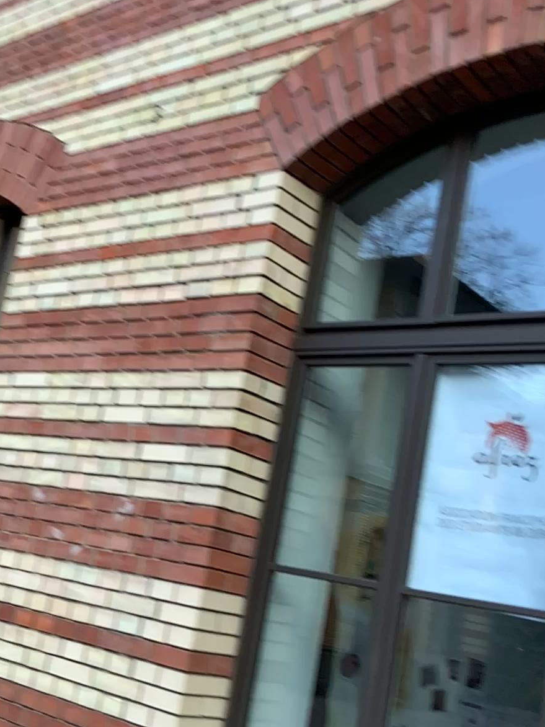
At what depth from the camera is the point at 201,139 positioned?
393cm

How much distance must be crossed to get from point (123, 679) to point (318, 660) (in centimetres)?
115

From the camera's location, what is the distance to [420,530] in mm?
3219

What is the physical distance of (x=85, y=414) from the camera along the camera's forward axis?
12.6ft

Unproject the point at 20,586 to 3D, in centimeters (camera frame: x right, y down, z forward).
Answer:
(-98, 87, 378)

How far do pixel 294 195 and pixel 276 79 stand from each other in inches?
17.6

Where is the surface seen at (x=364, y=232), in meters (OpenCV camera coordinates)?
(0.44, -0.62, 4.78)

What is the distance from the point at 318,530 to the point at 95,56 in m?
2.38

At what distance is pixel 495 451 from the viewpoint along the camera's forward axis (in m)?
3.14

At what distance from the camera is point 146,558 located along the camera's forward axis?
136 inches

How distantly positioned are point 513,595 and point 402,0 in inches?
80.2

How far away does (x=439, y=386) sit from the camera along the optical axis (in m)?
3.33

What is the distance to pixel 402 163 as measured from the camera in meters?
3.89

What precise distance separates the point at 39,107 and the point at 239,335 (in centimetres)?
185

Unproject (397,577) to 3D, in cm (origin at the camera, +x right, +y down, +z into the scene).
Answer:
(40, 68, 316)

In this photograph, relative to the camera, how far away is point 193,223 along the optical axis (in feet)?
12.5

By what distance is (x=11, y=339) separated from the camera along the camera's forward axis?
14.0 ft

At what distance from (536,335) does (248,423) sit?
1.04 metres
